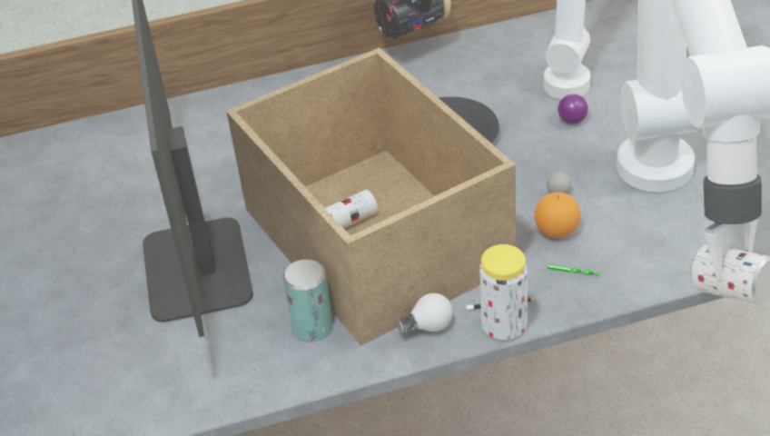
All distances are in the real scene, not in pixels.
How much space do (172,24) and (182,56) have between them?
2.96 inches

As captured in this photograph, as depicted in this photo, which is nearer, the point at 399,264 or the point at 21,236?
the point at 399,264

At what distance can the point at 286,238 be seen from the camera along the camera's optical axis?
203.7 centimetres

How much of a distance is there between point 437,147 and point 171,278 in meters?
0.498

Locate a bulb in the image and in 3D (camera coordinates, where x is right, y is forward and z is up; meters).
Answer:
(428, 314), at (0.067, 1.896, -0.149)

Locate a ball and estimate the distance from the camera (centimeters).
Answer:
(558, 183), 212.0 centimeters

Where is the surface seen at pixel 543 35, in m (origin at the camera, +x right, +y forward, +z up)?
(0.326, 2.523, 0.374)

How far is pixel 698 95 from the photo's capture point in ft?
5.673

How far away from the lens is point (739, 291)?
5.959 feet

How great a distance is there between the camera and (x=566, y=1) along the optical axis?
87.69 inches

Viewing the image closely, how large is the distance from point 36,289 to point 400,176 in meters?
0.663

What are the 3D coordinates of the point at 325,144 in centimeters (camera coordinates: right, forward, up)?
(-10.6, 218.6, 13.0)

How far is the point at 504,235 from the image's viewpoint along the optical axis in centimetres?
196.4

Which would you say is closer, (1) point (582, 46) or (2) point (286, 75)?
(1) point (582, 46)

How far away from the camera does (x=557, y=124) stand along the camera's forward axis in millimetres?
2300

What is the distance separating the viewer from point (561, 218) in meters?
2.023

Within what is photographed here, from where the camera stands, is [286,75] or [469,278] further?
[286,75]

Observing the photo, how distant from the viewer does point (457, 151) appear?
79.27 inches

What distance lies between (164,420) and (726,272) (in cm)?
86.9
